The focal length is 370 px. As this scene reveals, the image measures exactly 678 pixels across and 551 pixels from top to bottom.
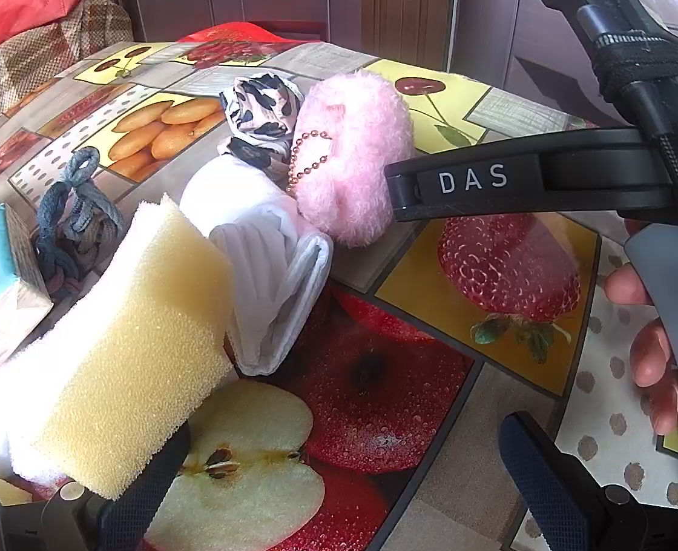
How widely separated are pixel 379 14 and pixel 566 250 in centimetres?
38.0

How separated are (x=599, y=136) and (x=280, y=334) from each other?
102 millimetres

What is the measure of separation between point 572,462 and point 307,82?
291mm

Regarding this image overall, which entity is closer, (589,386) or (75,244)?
(589,386)

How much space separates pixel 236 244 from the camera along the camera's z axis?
0.10 meters

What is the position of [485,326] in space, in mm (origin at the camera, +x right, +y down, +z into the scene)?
(55, 18, 131)

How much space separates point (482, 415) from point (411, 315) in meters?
0.04

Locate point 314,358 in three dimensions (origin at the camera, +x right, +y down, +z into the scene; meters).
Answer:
(-0.008, 0.028, 0.124)

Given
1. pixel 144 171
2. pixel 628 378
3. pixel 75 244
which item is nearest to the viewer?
pixel 628 378

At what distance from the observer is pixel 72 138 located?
254mm

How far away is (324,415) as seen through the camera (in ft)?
0.36

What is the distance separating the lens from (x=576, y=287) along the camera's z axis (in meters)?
0.14

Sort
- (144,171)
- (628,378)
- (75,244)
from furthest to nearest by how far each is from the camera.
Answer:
(144,171)
(75,244)
(628,378)

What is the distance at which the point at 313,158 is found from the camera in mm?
114

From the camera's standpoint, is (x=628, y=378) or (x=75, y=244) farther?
(x=75, y=244)

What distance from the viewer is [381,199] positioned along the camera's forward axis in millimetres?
117

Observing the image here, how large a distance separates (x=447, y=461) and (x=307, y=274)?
0.07 meters

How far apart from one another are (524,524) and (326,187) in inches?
4.77

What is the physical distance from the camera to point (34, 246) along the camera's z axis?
0.13 m

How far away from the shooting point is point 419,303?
0.451 feet

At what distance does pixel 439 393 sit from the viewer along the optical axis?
0.12 metres

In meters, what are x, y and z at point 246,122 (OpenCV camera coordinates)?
(-0.038, -0.064, 0.143)

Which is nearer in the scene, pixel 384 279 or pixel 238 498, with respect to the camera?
pixel 238 498
